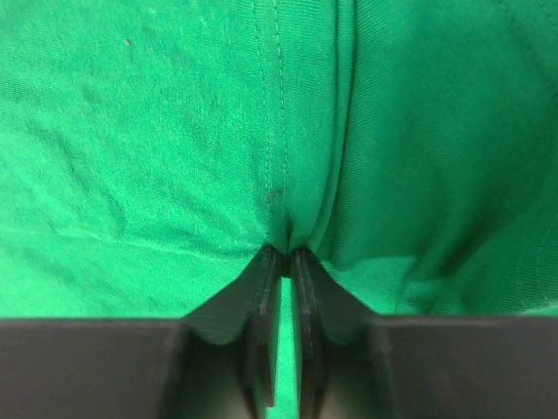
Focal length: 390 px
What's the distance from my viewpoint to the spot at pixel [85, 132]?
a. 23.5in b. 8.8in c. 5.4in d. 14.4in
c
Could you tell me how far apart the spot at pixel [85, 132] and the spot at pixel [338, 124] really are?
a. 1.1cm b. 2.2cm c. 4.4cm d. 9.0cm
d
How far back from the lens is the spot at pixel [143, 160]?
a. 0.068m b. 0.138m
b
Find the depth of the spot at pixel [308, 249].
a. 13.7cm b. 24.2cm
a
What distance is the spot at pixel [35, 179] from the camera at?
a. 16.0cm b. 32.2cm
a
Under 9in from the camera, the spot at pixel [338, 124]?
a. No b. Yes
b
